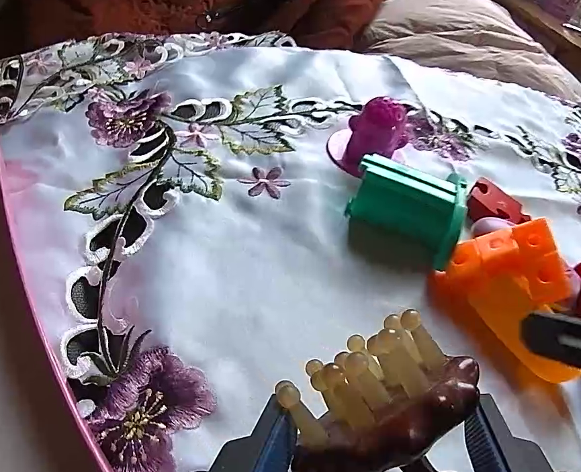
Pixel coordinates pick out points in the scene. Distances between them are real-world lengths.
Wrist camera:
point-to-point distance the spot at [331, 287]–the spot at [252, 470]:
121 millimetres
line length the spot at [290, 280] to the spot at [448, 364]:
98 millimetres
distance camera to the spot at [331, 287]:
194 millimetres
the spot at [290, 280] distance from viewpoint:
193 millimetres
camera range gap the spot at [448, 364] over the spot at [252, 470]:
28 millimetres
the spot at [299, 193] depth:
233 millimetres
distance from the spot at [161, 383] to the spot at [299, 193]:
129 millimetres
